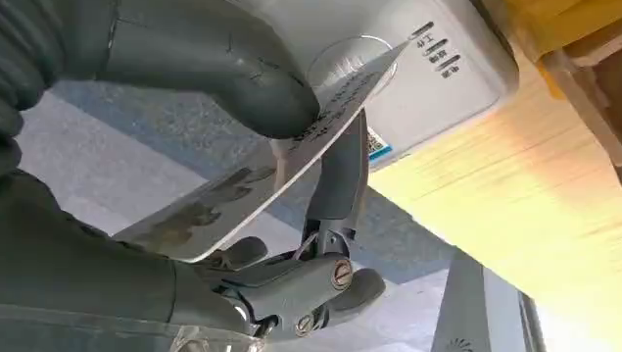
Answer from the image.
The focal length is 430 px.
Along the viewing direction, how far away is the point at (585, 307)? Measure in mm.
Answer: The point at (585, 307) lies at roughly 346 millimetres from the camera.
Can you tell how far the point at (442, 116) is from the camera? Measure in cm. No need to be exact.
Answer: Relative to the camera, the point at (442, 116) sits at a depth of 16 centimetres.
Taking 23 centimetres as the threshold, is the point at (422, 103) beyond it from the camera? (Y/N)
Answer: N.
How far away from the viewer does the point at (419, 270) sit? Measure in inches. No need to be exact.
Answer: Along the camera's viewing axis, the point at (419, 270) is 79 inches out.
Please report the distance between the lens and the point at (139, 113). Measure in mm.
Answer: The point at (139, 113) sits 1320 millimetres from the camera.
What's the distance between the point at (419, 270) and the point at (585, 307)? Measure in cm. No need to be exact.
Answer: Measured point to point, the point at (419, 270) and the point at (585, 307) are 171 centimetres apart.
